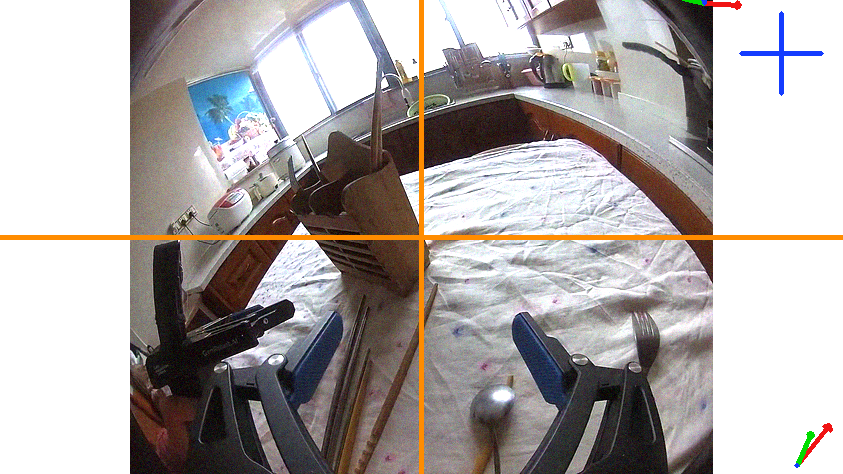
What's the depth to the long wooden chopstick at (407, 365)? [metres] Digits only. 0.186
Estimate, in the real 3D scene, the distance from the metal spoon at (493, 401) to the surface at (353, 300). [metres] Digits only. 0.206
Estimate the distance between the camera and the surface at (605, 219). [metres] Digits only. 0.214
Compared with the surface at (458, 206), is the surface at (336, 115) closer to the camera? no
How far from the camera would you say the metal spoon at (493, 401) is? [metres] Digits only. 0.131
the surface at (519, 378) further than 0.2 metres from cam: no
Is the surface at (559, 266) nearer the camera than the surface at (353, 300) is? yes
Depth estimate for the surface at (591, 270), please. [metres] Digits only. 0.181
